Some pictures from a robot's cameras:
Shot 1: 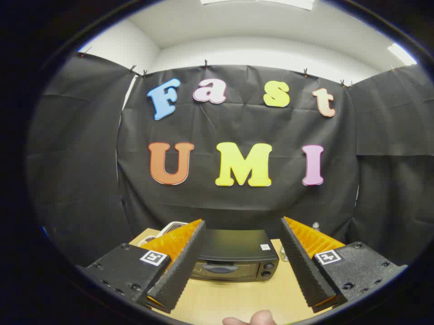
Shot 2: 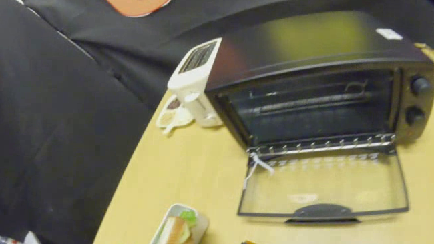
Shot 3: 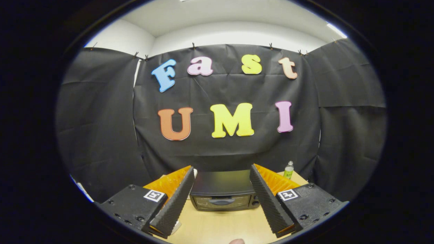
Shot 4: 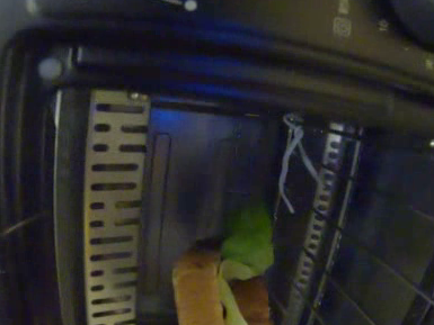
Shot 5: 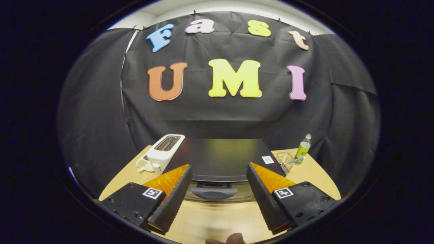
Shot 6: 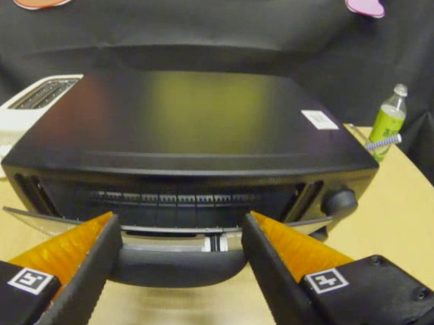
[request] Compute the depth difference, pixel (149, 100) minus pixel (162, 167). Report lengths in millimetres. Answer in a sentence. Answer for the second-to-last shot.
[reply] Pixel (149, 100) sits deeper in the scene than pixel (162, 167), by 320 millimetres.
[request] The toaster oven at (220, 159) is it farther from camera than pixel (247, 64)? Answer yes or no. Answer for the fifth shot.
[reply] no
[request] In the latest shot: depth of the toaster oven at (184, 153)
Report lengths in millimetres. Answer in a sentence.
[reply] The range from the camera to the toaster oven at (184, 153) is 174 millimetres.
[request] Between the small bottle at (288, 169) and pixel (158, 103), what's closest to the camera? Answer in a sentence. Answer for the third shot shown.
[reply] Comparing the small bottle at (288, 169) and pixel (158, 103), the smaller distance from the camera belongs to the small bottle at (288, 169).
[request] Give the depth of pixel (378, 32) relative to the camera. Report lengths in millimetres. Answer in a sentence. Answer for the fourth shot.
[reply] The depth of pixel (378, 32) is 77 millimetres.
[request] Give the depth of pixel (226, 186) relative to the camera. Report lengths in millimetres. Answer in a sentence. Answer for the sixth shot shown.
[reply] The depth of pixel (226, 186) is 166 millimetres.
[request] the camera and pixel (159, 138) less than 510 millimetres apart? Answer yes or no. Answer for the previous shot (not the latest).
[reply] no
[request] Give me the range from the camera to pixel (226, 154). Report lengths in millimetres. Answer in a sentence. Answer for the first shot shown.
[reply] Relative to the camera, pixel (226, 154) sits at a depth of 883 millimetres.
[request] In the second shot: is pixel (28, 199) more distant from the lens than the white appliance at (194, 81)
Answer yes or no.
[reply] yes
